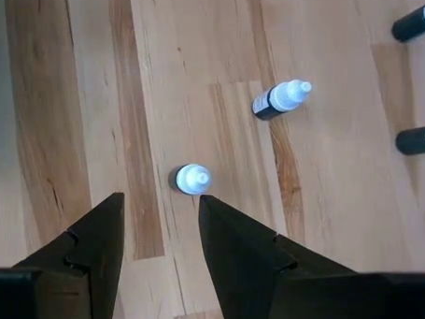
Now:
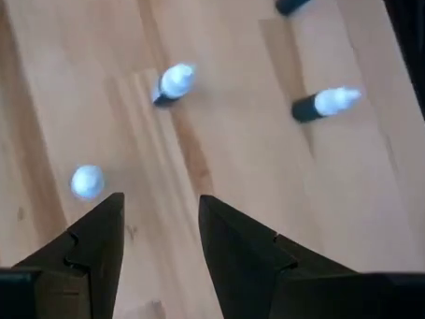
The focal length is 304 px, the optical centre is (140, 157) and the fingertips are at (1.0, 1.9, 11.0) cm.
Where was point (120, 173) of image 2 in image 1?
[216, 177]
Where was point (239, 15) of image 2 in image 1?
[351, 38]
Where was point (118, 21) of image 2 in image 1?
[230, 32]
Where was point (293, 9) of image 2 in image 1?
[412, 36]
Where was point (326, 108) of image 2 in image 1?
out of view
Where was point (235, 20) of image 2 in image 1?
[346, 42]
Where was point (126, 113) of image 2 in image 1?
[227, 120]
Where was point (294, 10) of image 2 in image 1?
[413, 38]
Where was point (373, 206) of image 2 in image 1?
out of view
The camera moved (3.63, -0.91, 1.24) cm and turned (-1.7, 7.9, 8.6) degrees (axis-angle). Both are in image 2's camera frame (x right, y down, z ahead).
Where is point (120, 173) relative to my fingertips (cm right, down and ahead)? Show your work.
Match in image 1: (216, 177)
Lens distortion: small
With the camera's turn undone = (216, 177) rotated by (1.7, -7.9, -8.6) degrees = (174, 159)
Shift in x = 174 − 120 = 54 px
Pixels from centre = 174 − 140 = 34 px
Depth = (focal length × move right − pixels from centre × move ahead) / shift = (304 × 3.63 − 34 × 1.24) / 54 = (1103.52 − 42.16) / 54 = 1061.36 / 54 = 19.7 cm
Right of the camera = (x − centre x) × depth / focal length = (120 − 140) × 19.7 / 304 = -1.3 cm
Down from the camera = (y − centre y) × depth / focal length = (173 − 157) × 19.7 / 304 = 1.0 cm
From the fingertips = (right, down, depth) − fingertips = (-1.3, 1.0, 19.7) − (1.0, 1.9, 11.0) = (-2.3, -0.9, 8.7) cm
Between the fingers? no
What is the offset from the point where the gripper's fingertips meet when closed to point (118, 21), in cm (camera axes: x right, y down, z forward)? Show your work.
Match in image 1: (230, 32)
Lens distortion: small
With the camera's turn undone = (230, 32) rotated by (1.7, -7.9, -8.6) degrees = (167, 16)
Shift in x = 167 − 118 = 49 px
Pixels from centre = 167 − 140 = 27 px
Depth = (focal length × move right − pixels from centre × move ahead) / shift = (304 × 3.63 − 27 × 1.24) / 49 = (1103.52 − 33.48) / 49 = 1070.04 / 49 = 21.8 cm
Right of the camera = (x − centre x) × depth / focal length = (118 − 140) × 21.8 / 304 = -1.6 cm
Down from the camera = (y − centre y) × depth / focal length = (21 − 157) × 21.8 / 304 = -9.8 cm
From the fingertips = (right, down, depth) − fingertips = (-1.6, -9.8, 21.8) − (1.0, 1.9, 11.0) = (-2.6, -11.7, 10.8) cm
Between the fingers? no
